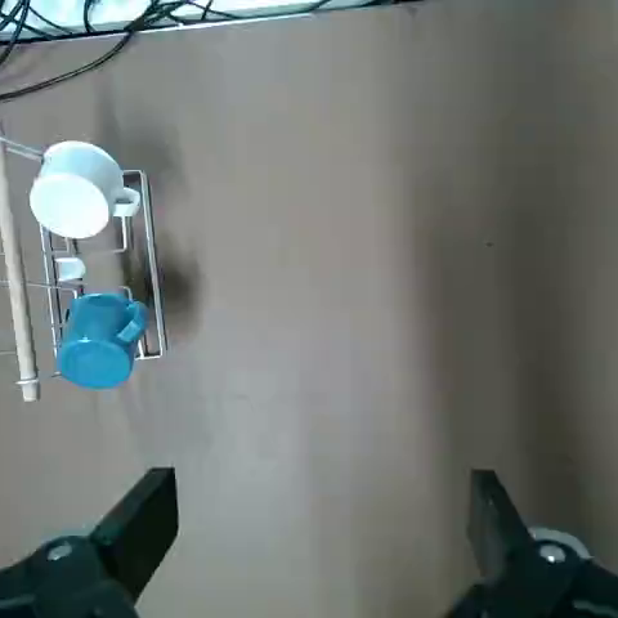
Q1. For the fingers to point straight at the rack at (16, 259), how much horizontal and vertical travel is needed?
A1. 300 millimetres left and 64 millimetres up

Q2. From the tips of the fingers, how far forward along the approach axis is the rack?
A2. 296 millimetres

